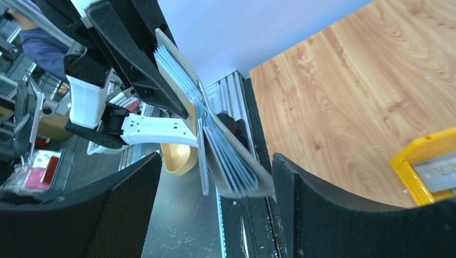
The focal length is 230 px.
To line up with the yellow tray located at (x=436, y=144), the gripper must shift right.
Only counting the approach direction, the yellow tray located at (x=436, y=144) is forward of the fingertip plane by 123 millimetres.
